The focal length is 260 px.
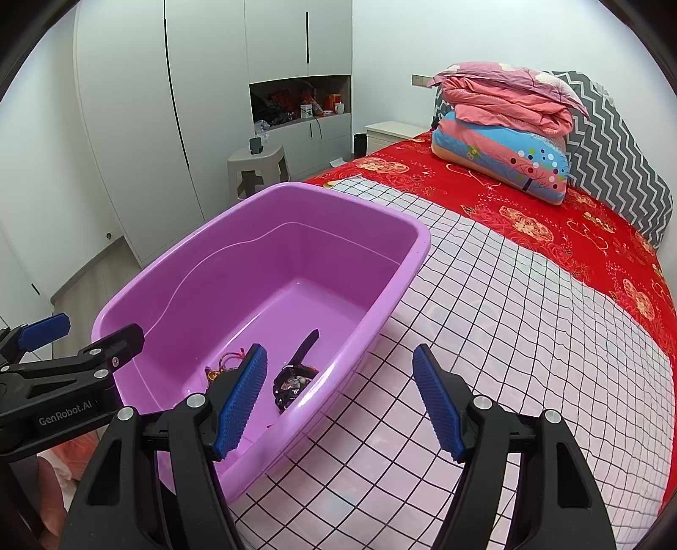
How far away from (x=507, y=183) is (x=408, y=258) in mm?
967

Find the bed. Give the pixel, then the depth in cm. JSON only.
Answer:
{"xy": [550, 237], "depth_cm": 63.5}

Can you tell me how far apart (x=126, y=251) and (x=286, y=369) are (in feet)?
6.19

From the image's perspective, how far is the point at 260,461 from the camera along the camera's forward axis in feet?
0.42

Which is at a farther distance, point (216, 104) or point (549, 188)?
point (216, 104)

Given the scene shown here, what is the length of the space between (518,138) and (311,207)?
922mm

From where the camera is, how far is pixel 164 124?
0.95 meters

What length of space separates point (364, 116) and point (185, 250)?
227.0 cm

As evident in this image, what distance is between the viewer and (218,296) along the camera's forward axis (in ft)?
1.15

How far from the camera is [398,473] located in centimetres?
26.1

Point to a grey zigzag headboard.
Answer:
(614, 157)

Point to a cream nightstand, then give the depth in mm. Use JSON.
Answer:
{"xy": [389, 131], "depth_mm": 1516}

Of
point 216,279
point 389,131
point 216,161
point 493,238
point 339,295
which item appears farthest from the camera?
point 389,131

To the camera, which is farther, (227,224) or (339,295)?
(339,295)

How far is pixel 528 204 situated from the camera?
77.3 centimetres

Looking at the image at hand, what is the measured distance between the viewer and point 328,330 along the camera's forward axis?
0.41 metres

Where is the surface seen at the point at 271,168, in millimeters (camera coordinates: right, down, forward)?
(-361, -636, 1240)

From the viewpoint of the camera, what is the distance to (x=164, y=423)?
66mm

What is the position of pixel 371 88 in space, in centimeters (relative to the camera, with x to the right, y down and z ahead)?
(26.7, -169.3, 171.5)

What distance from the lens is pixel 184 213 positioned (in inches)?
53.81
